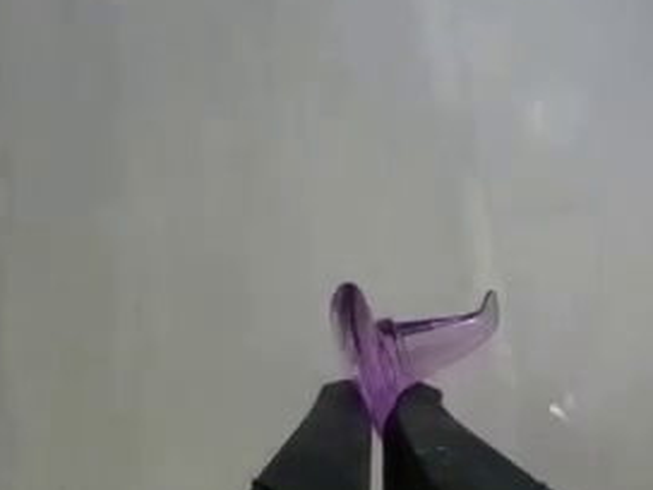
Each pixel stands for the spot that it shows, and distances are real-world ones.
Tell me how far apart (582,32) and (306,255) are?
0.082m

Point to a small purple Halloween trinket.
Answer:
(394, 339)

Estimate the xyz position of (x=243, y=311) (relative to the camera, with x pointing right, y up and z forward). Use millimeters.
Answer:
(-21, -17, 197)

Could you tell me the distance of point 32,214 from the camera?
23.2cm

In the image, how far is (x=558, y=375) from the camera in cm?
16.5

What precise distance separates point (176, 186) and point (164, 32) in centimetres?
4.7

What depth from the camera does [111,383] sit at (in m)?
0.208

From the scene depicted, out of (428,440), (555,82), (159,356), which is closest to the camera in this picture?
(428,440)

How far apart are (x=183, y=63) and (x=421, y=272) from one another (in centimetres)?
9.4

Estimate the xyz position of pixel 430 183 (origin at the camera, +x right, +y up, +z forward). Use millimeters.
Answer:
(25, 14, 186)

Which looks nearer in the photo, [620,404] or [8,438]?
[620,404]

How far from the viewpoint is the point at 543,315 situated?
169mm

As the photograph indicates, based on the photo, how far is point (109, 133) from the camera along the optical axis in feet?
0.747

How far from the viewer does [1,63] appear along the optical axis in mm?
252

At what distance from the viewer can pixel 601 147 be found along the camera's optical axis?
173mm

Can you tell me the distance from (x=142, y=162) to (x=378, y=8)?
0.076 meters

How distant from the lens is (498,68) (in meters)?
0.186

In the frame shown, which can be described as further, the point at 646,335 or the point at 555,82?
the point at 555,82
